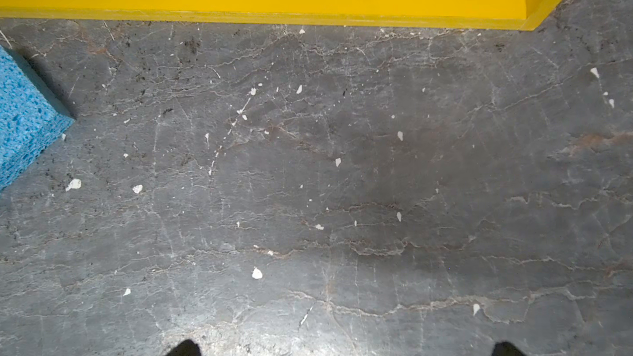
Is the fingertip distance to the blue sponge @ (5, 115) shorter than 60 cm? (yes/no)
Yes.
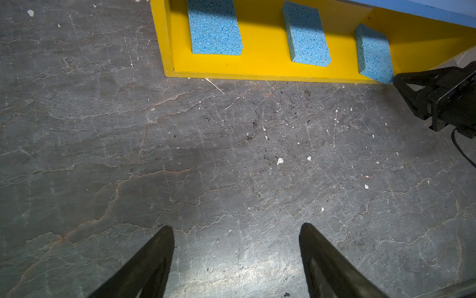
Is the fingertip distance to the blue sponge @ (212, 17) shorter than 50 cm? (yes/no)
Yes.
